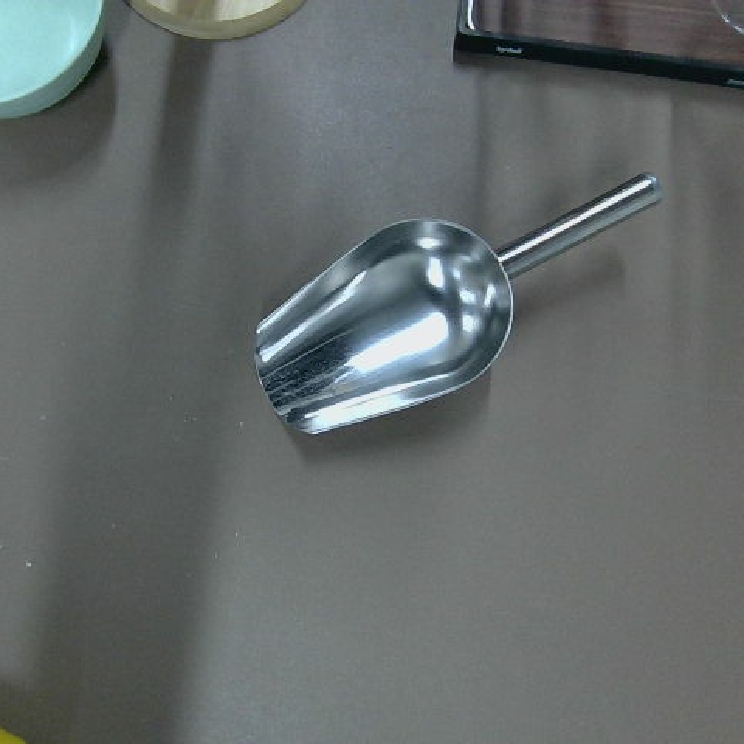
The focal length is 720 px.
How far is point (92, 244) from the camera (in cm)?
43.1
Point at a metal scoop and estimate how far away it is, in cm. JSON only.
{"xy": [403, 321], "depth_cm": 40.1}
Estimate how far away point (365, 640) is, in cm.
40.1
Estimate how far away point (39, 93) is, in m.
0.393
